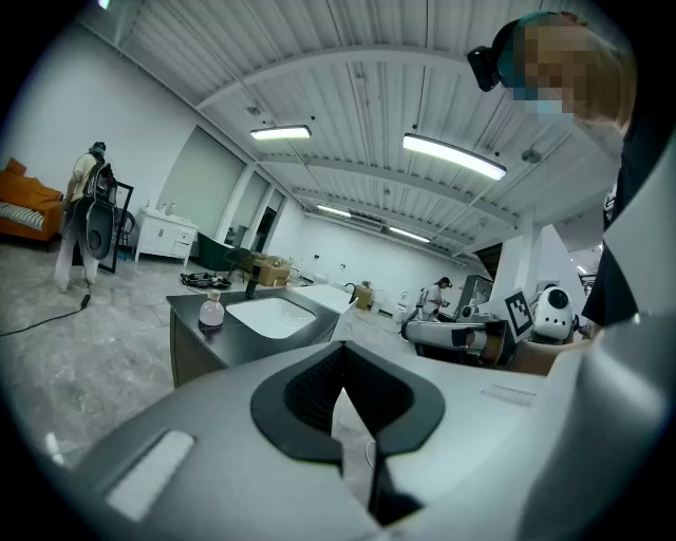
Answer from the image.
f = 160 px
1. At what distance from the camera does the point at [374, 210] appear?
~4.1 metres.
2. How far from the camera would you say the bottle at [212, 312] is?
~0.4 metres.
3. Could you work out the distance between the point at [368, 274] and the bottle at [212, 312]?
~4.9 metres.
